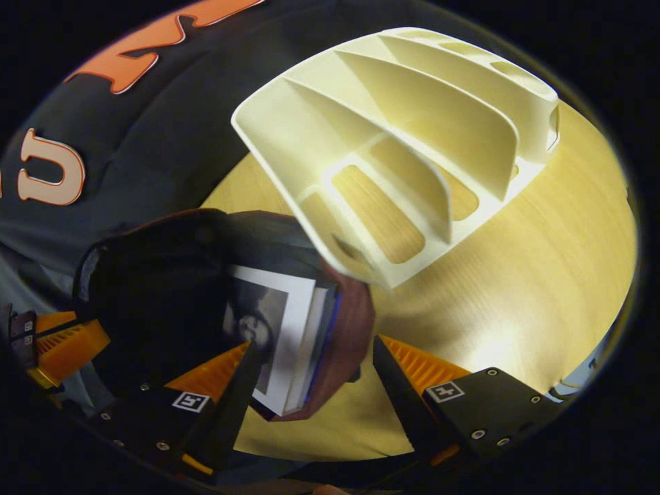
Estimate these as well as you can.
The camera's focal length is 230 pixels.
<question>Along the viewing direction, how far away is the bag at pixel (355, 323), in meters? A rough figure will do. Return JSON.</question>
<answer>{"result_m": 0.20}</answer>
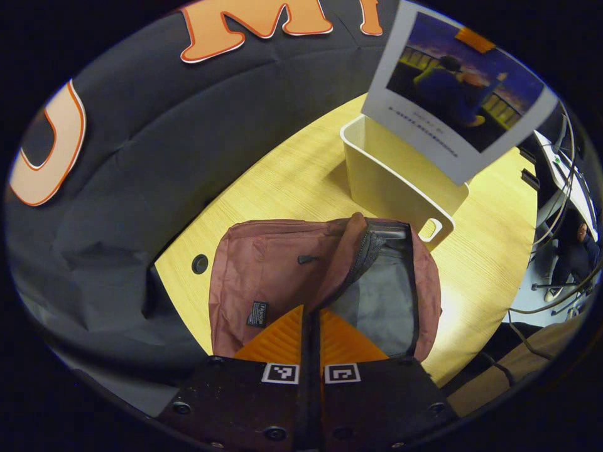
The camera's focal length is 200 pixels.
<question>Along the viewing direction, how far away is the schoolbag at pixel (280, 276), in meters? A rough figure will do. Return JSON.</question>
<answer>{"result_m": 0.32}</answer>
